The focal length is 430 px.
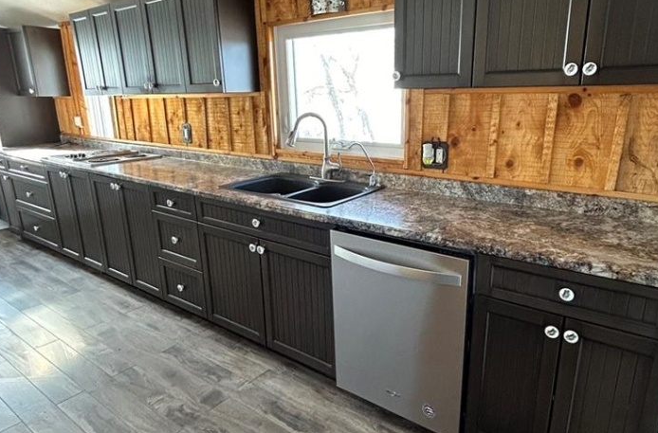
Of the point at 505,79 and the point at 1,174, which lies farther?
the point at 1,174

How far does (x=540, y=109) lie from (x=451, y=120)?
16.7 inches

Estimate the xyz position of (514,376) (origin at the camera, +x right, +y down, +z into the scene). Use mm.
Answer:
(670, 578, 1499)

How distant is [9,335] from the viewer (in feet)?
8.93

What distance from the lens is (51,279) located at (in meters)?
3.53

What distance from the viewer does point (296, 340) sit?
7.28ft

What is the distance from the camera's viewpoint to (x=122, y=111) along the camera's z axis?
4.06 meters

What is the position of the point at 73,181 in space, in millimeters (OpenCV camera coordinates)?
(-1953, -270, 3427)

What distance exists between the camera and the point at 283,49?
277 cm

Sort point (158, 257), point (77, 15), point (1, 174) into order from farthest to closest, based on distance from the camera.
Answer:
1. point (1, 174)
2. point (77, 15)
3. point (158, 257)

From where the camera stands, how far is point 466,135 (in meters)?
2.06

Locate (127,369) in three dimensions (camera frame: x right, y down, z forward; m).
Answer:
(-1.05, 0.81, 2.33)

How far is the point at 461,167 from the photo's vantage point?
2104mm

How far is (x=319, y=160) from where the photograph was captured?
8.87ft

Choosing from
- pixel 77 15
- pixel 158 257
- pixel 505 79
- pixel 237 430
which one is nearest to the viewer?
pixel 505 79

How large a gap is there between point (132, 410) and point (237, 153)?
5.91 feet

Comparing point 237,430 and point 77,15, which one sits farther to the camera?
point 77,15

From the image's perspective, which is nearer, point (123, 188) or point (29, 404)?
point (29, 404)

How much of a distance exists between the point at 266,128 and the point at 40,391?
1917 millimetres

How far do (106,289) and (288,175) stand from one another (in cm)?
170

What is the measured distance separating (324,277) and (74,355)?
5.11 ft

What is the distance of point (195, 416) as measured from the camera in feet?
6.46

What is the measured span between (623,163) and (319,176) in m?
1.61
